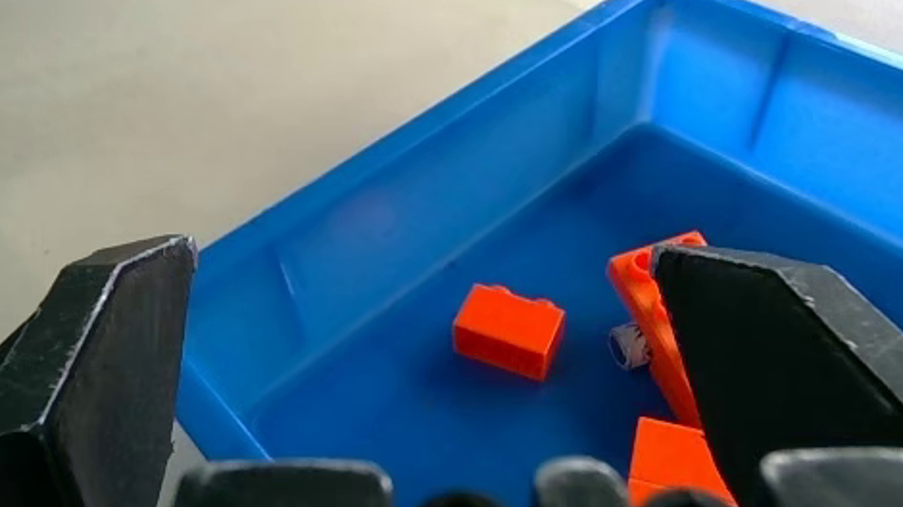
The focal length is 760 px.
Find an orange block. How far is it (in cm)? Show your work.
Position in the image: (512, 333)
Edge pixels: (459, 312), (555, 345)
Apparent span = sqrt((555 - 459)^2 + (345 - 312)^2) = 102 px
True span: about 3.0 cm
Depth = focal length * true span / apparent span = 760 * 3.0 / 102 = 22.4 cm
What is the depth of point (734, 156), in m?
0.280
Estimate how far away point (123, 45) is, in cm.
43.5
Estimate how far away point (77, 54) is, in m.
0.435
